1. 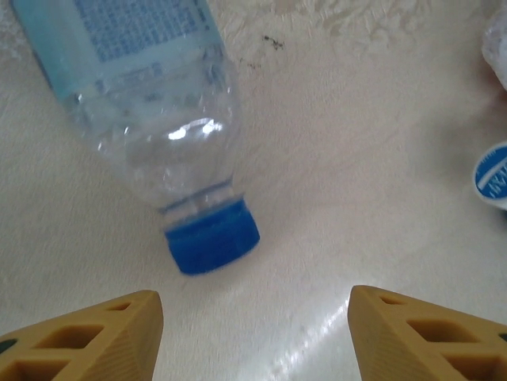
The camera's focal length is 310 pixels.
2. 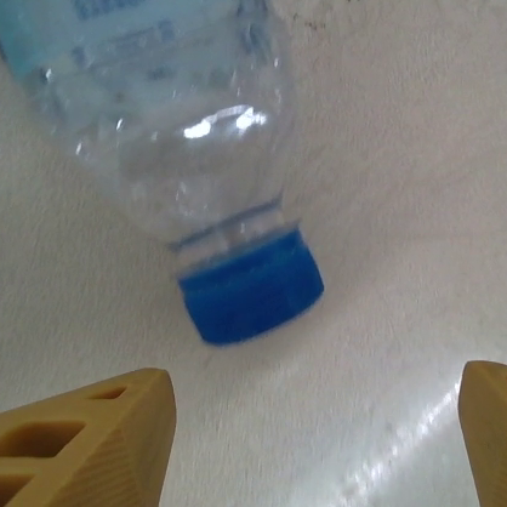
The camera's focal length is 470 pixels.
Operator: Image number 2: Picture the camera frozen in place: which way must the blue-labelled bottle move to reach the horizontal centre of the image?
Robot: Right.
